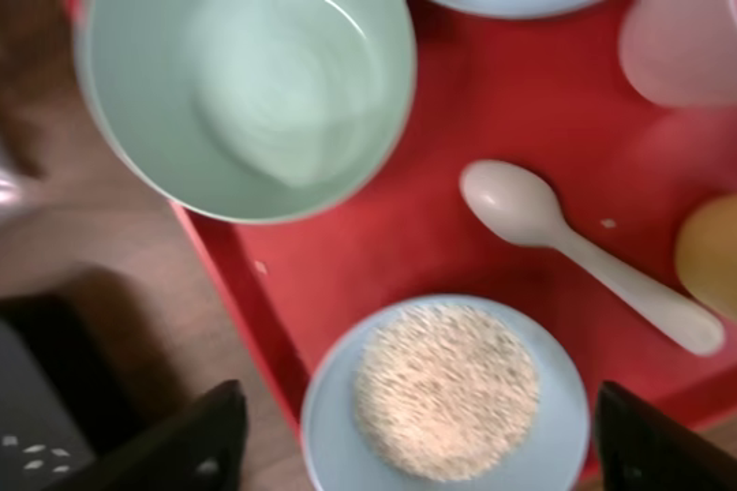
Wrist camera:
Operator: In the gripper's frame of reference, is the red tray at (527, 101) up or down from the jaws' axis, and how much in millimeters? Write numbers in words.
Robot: Up by forty-two millimetres.
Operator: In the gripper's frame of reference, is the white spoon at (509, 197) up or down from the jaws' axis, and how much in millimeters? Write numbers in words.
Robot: Up by two millimetres.
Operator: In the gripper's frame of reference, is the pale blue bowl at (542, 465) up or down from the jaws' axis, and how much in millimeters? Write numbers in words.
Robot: Down by one hundred nine millimetres.
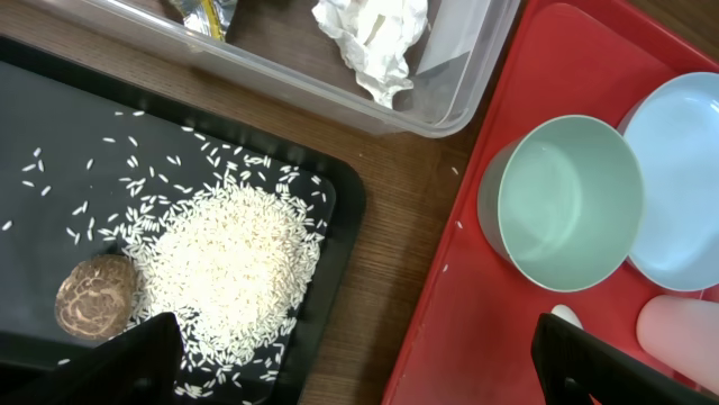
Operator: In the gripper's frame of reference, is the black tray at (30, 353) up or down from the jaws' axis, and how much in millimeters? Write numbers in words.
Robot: Down by one hundred millimetres.
